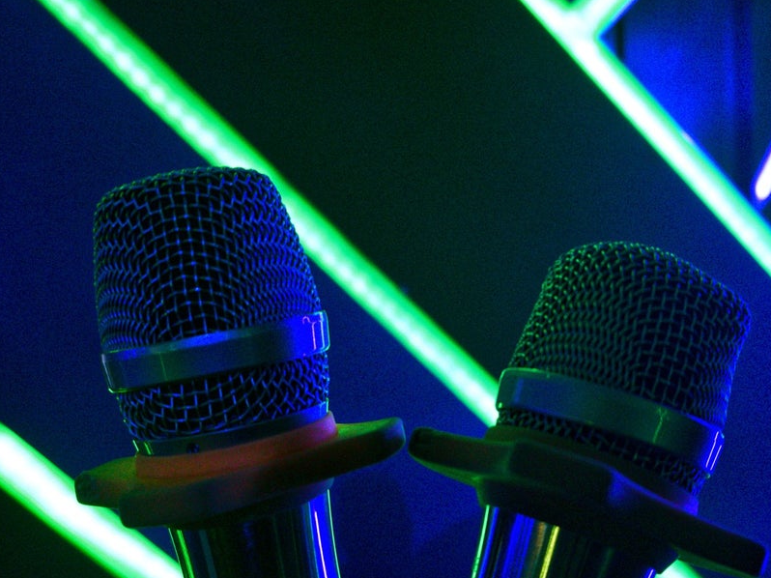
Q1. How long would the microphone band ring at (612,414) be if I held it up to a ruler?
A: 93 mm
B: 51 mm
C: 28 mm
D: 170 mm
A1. B

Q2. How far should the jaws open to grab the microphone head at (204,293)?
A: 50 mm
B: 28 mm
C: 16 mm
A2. A

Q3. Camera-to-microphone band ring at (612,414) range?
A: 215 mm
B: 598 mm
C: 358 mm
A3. A

